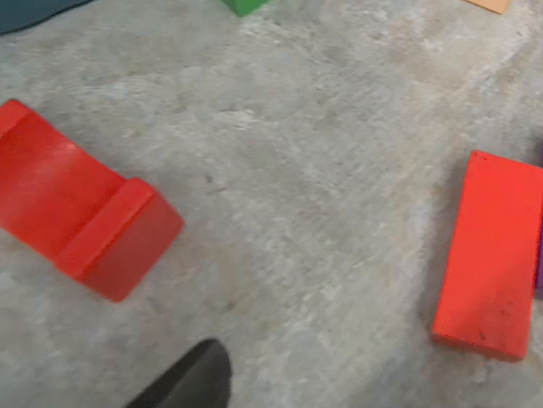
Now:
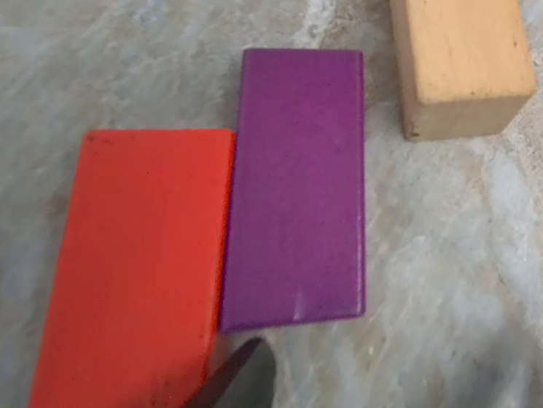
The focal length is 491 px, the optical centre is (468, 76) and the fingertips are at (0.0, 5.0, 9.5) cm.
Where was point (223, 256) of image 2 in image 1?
[539, 243]
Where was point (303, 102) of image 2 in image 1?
out of view
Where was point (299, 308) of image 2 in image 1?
out of view
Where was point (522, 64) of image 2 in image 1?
out of view
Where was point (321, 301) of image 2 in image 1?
out of view
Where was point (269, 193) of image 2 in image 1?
out of view
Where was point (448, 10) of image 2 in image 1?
out of view
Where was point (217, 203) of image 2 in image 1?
[538, 210]
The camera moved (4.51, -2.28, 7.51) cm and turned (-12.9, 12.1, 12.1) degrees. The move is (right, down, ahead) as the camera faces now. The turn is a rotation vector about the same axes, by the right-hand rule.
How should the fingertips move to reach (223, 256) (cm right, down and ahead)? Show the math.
In image 1: (539, 243)
Lens distortion: small
With the camera's turn undone = (539, 243) rotated by (12.9, -12.1, -12.1) degrees = (454, 119)
Disparity in x = 454 - 223 = 231 px
Pixels from centre = 454 - 468 = -14 px
Depth = (focal length * move right - pixels from centre * move ahead) / disparity = (491 * 4.51 - (-14) * 7.51) / 231 = (2214.41 - (-105.14)) / 231 = 2319.55 / 231 = 10.0 cm
Right of the camera ≈ -5.0 cm
Down from the camera ≈ 3.4 cm
Offset = (right, down, depth) - fingertips = (-5.0, 3.4, 10.0) - (0.0, 5.0, 9.5) = (-5.0, -1.6, 0.5) cm
Between the fingers? no
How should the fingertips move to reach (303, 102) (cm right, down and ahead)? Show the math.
In image 1: out of view, so can't triangulate
Estimated depth ≈ 11.6 cm
Right of the camera = (x - centre x) * depth / focal length = (303 - 468) * 11.6 / 491 = -3.9 cm
Down from the camera = (y - centre y) * depth / focal length = (102 - 76) * 11.6 / 491 = 0.6 cm
Offset = (right, down, depth) - fingertips = (-3.9, 0.6, 11.6) - (0.0, 5.0, 9.5) = (-3.9, -4.4, 2.1) cm
Between the fingers? no
